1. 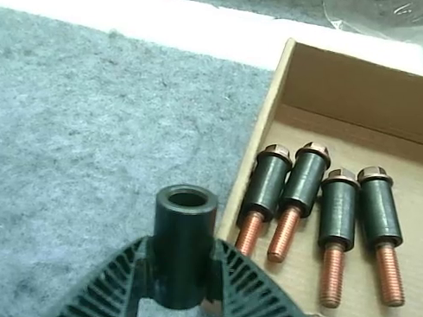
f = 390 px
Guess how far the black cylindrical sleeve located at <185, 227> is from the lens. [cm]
11.2 centimetres.
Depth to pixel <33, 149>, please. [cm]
Roughly 22.7 centimetres from the viewpoint.
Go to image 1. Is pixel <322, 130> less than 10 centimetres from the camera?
no
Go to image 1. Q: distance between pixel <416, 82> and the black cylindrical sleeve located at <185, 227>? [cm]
~18.3 centimetres
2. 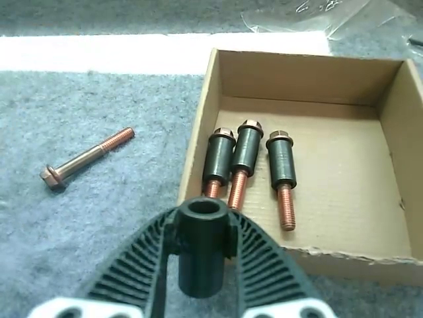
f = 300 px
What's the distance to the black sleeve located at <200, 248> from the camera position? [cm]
Roughly 11.5 centimetres.
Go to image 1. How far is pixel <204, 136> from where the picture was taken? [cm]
I'd estimate 24.8 centimetres.
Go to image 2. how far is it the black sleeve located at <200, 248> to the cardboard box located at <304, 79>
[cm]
It comes to 18.5 centimetres.
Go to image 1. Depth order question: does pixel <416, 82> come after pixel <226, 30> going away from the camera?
no
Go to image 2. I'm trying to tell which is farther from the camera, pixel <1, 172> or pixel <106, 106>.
It's pixel <106, 106>.
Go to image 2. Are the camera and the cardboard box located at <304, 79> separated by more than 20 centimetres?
yes
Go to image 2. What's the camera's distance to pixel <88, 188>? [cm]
That's 22.3 centimetres.
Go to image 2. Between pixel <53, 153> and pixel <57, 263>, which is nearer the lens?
The closer one is pixel <57, 263>.
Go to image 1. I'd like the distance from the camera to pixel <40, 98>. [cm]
Close to 25.2 centimetres.
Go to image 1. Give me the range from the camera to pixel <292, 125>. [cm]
It's about 26.0 centimetres away.
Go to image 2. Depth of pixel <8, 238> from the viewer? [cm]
Estimated at 20.1 centimetres.
